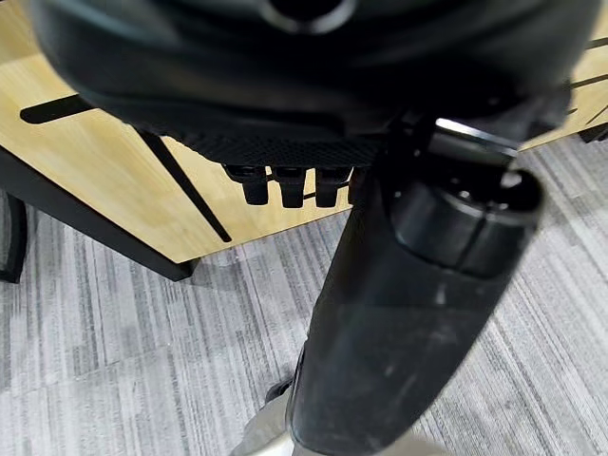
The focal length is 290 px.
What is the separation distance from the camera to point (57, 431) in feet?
1.834

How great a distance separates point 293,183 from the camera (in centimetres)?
13.6

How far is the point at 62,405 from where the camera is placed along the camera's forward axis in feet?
1.885

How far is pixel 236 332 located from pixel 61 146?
459 mm

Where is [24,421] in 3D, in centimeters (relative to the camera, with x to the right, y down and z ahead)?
(-58.9, 36.3, 56.4)

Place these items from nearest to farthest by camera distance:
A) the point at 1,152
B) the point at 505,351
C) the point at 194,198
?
the point at 1,152 → the point at 194,198 → the point at 505,351

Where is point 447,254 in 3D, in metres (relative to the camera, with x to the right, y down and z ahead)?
(0.025, 0.003, 0.054)

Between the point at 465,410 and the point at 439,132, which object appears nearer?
the point at 439,132

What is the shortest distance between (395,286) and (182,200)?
15.78 inches

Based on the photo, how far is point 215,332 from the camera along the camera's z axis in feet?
2.036

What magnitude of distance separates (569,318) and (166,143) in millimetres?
855

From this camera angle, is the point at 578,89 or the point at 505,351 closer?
the point at 578,89

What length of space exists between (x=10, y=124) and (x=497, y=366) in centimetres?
82.1

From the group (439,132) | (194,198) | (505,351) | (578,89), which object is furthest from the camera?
(505,351)

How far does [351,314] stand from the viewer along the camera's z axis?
0.069 meters

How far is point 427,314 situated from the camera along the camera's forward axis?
0.061 m

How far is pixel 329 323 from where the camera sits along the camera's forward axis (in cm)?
7.6

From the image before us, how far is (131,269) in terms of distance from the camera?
2.186 ft

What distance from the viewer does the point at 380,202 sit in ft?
0.194

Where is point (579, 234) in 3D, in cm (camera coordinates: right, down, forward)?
(66.1, -1.6, 72.0)

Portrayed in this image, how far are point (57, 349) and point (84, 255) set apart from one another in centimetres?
20.8

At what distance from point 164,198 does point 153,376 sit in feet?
1.371
